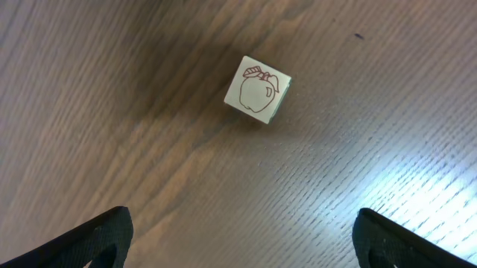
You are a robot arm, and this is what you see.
the cube at pixel [261, 84] left-right relation to gripper ... right
the cube at pixel [261, 84] forward distance from tips along the gripper's axis ... 3 inches
